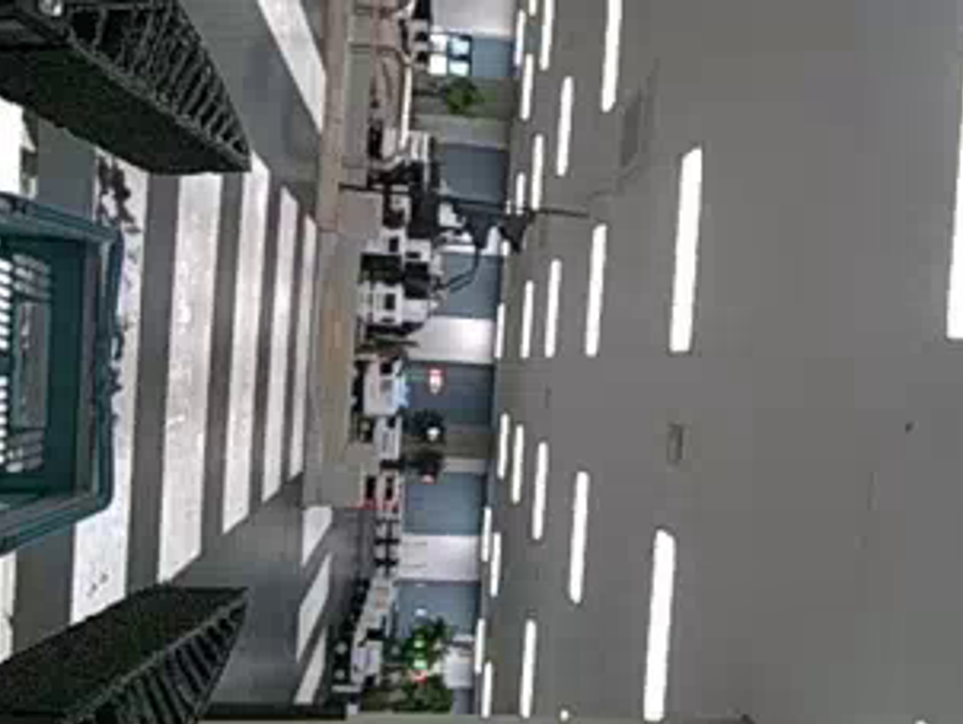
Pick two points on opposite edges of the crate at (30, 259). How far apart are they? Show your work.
True span ~ 19.8 cm
Edges: (27, 202), (27, 543)
Span in the image = 543 - 202 = 341 px
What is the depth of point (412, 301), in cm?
1012.8
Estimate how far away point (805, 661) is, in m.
2.756
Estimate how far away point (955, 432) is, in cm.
204.8
